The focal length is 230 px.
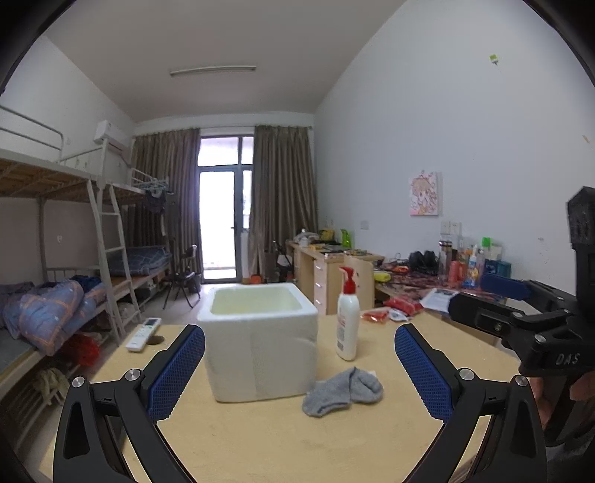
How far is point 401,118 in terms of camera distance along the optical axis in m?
1.486

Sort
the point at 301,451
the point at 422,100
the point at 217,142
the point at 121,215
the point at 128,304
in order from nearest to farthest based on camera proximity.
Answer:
1. the point at 301,451
2. the point at 422,100
3. the point at 128,304
4. the point at 121,215
5. the point at 217,142

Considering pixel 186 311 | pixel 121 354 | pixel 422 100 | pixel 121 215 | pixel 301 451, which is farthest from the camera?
pixel 121 215

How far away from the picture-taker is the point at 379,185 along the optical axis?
197.9 cm

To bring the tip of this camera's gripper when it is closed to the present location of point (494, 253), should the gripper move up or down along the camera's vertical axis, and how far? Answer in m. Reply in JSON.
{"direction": "up", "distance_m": 0.063}

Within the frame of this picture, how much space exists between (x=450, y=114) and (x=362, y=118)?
1.279 metres

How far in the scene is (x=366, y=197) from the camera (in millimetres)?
2237

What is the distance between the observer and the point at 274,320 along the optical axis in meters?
0.311

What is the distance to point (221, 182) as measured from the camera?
143.70 inches

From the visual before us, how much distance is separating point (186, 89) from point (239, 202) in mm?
2167

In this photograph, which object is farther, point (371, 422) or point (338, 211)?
point (338, 211)

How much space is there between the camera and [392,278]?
115.2 cm

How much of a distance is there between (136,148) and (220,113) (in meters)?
1.681

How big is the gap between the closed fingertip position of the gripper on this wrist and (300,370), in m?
0.252

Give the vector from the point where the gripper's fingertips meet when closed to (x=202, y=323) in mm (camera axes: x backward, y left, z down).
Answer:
(-154, 132, 54)

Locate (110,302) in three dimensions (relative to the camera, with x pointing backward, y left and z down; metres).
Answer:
(-1.310, 1.470, 0.346)

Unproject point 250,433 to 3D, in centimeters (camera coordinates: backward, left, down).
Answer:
(-25.5, 7.1, 25.3)

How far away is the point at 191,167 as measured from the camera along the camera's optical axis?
10.979 feet

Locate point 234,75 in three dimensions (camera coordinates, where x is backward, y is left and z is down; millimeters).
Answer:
(-2318, 889, -2521)

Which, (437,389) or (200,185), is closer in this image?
(437,389)

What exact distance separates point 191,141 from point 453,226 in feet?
12.938

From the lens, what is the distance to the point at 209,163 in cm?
354.7

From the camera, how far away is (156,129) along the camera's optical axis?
3.062 meters

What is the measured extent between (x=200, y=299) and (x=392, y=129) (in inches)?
119.34

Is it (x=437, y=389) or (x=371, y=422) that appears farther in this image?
(x=371, y=422)

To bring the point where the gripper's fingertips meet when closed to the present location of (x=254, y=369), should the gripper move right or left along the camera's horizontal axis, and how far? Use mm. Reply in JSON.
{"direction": "left", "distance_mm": 67}

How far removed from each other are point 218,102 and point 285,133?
1.316 metres
